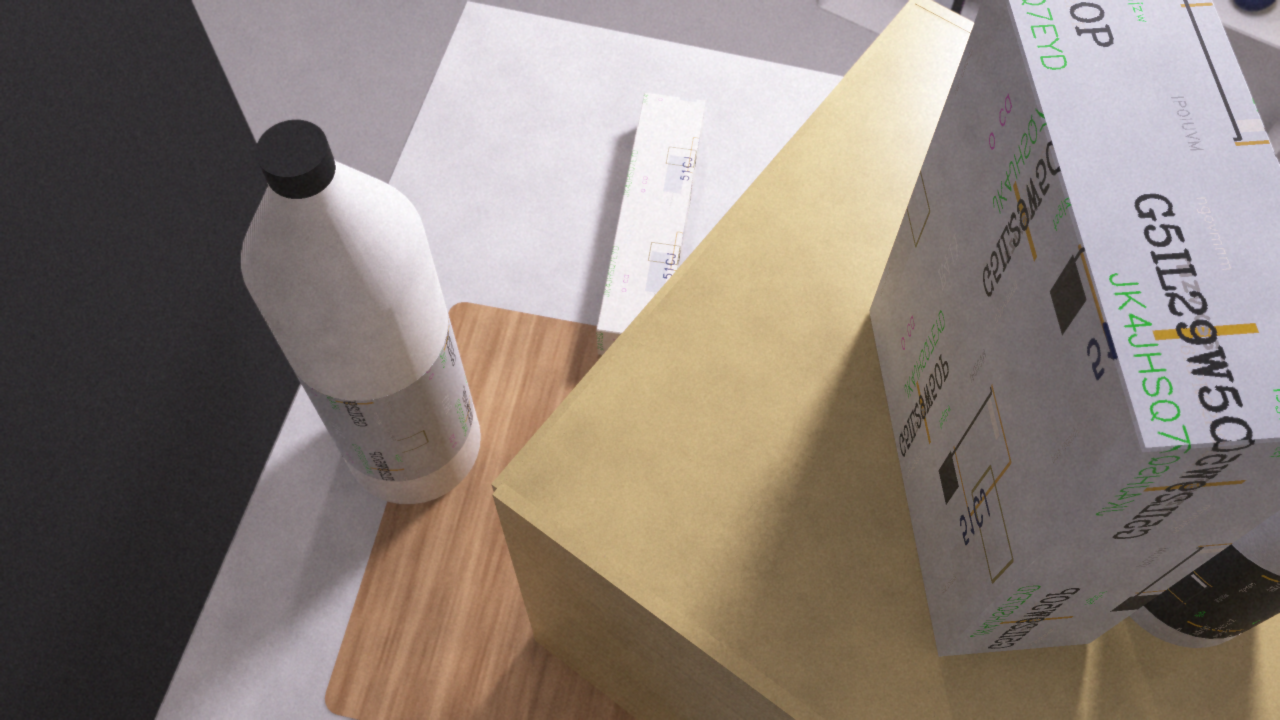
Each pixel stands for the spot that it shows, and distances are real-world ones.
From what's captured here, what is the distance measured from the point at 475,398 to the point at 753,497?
33.5 centimetres

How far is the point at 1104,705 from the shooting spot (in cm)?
45.4

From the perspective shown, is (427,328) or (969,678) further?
(427,328)

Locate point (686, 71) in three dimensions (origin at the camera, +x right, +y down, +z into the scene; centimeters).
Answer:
(3.6, -22.5, 91.6)

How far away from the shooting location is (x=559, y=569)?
0.517 metres

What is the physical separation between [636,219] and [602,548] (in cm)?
37.2

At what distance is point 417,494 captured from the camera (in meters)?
0.738

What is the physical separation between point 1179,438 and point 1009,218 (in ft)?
0.317

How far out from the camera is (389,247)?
21.34 inches

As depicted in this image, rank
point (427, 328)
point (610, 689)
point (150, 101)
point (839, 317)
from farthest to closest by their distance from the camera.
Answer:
point (150, 101) → point (610, 689) → point (427, 328) → point (839, 317)

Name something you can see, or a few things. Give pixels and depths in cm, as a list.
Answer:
- box [652, 210]: 81.3 cm

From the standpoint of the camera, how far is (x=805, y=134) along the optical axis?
22.77 inches

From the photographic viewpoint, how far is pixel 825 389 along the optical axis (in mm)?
515

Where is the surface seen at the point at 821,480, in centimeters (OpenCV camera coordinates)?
(7.6, 5.1, 49.5)

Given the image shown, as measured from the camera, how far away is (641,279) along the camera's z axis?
78.8 cm

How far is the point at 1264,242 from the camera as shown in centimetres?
30.4

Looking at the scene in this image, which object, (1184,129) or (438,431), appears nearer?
(1184,129)

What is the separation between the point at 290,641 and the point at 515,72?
1.501 ft
